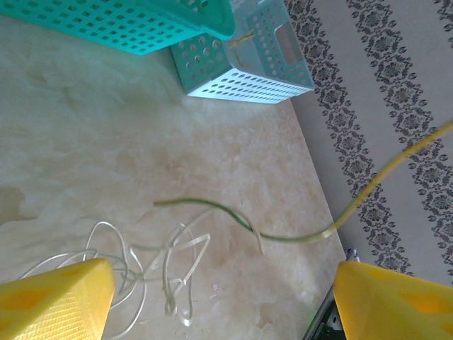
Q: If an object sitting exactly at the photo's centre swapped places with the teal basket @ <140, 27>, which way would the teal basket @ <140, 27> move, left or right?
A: right
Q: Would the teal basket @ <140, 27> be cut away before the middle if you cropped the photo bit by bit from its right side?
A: no
